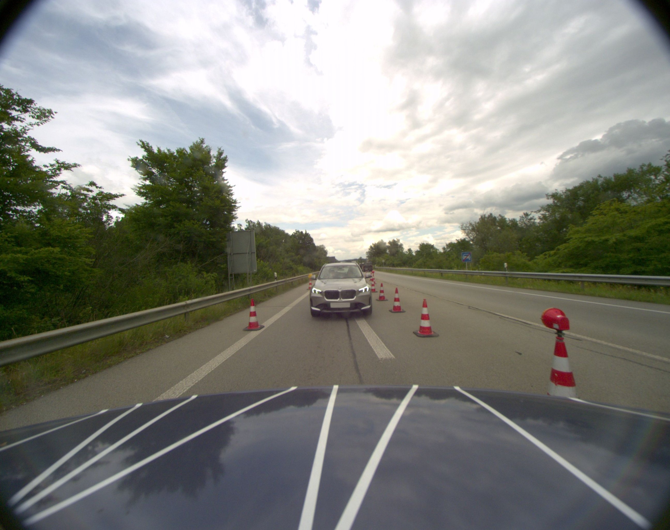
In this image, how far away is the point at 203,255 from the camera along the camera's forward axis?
13.8 metres

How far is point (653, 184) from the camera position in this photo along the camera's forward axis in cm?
1405

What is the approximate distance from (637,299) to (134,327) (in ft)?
50.4

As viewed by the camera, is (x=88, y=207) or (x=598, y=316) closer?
(x=598, y=316)

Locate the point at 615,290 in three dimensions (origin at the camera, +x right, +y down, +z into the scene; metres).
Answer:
(11.77, 0.95, 9.91)

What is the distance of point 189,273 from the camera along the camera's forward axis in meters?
11.1

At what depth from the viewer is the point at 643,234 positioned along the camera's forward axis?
36.9 ft

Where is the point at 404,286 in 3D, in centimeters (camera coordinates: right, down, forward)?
(472, 129, 1617)

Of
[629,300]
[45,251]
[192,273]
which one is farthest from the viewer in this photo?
[192,273]

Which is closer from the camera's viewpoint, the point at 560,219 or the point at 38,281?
the point at 38,281

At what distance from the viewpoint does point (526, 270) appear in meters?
17.0

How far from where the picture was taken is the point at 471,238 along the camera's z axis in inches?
1776

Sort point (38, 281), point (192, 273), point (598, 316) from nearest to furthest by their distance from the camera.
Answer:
point (38, 281), point (598, 316), point (192, 273)

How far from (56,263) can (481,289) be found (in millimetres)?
15739

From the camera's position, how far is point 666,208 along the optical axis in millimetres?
11789

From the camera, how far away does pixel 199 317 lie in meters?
7.11

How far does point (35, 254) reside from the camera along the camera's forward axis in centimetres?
539

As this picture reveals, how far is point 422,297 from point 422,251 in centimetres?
5317

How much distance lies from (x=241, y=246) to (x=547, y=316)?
44.5 feet

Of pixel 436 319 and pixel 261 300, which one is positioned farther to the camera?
pixel 261 300

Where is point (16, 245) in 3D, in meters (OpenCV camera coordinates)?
(-6.82, -0.47, 5.01)

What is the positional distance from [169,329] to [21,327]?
256 centimetres

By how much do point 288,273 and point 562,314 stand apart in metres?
20.1
